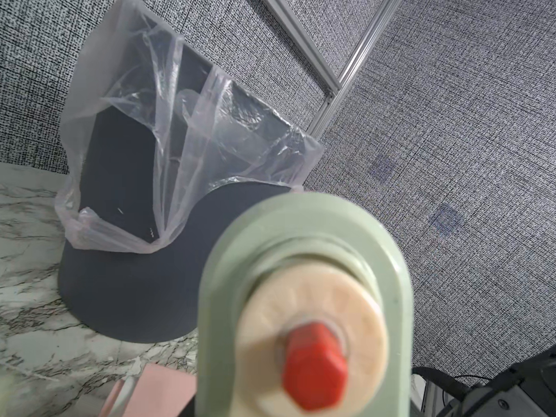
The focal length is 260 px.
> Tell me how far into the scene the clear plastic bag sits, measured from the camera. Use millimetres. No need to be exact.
199 mm
